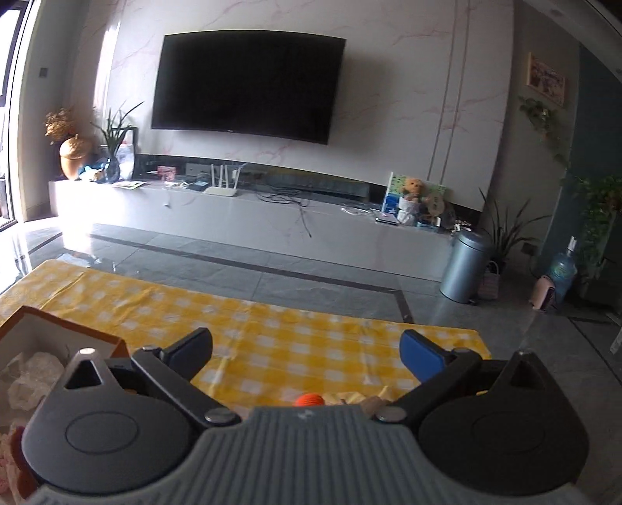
Operator: What's the range from the camera to the surface at column 183, row 67? Roughly is fine. Reply in plain English.
Robot: Estimated at 1.4 metres.
Operator: Along the viewing direction, how far away is the surface at column 504, row 281? Roughly is fine. Reply in plain English.
Robot: Its depth is about 1.9 metres.
Operator: What's the depth to the surface at column 378, row 58? Roughly is fine. Reply in plain English.
Robot: The surface at column 378, row 58 sits about 1.5 metres away.
Operator: Tell me the distance between the camera and the surface at column 187, row 111. Roughly is fine. Reply in plain English.
Robot: Estimated at 1.6 metres.
Operator: Can you estimate how far the surface at column 378, row 58 is from the surface at column 332, row 115? Roughly is fine. Reply in plain English.
Robot: Straight line: 0.5 metres.
